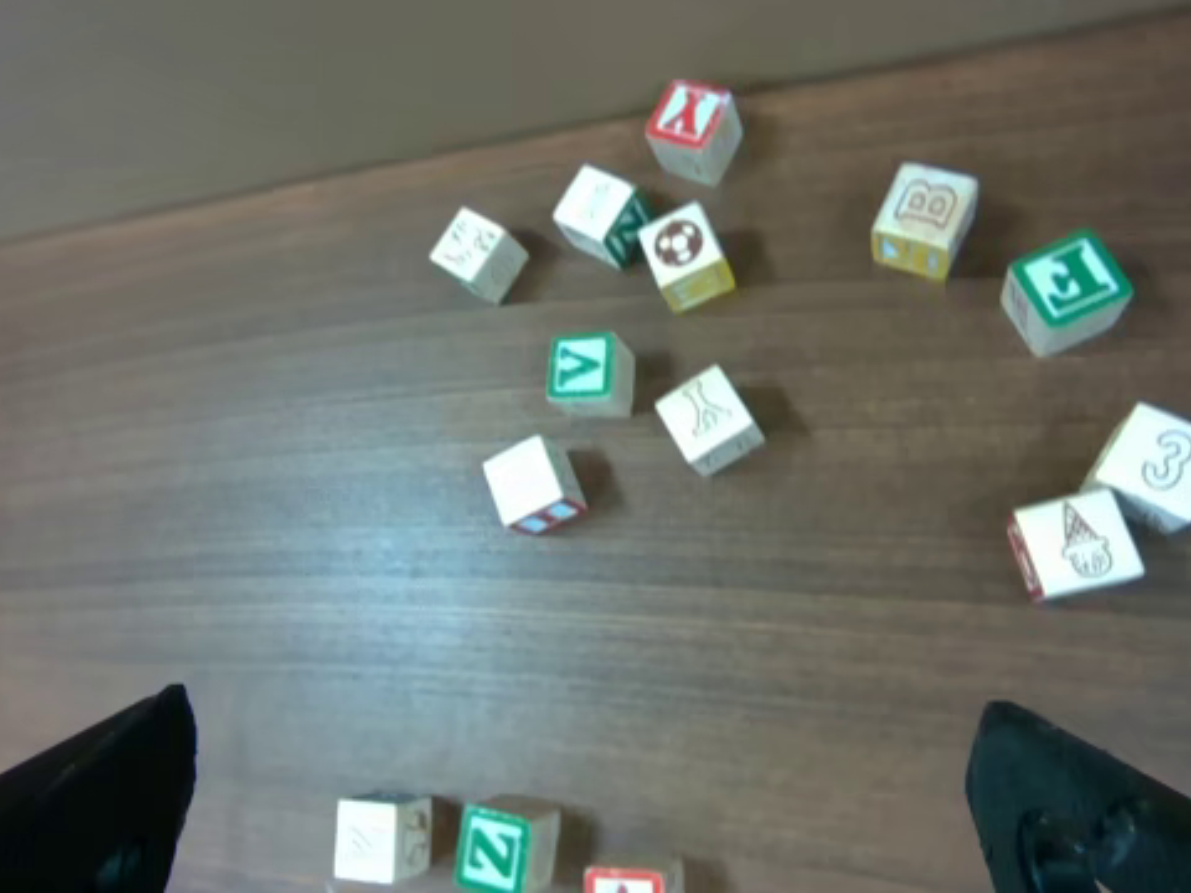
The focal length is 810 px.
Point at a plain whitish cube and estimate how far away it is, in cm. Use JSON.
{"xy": [1073, 546], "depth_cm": 26.3}
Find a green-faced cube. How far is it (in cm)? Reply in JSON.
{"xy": [1068, 286], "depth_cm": 28.2}
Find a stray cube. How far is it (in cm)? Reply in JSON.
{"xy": [1167, 457], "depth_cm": 25.9}
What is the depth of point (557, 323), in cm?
38.9
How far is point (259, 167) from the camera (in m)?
0.47
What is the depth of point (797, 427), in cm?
33.5
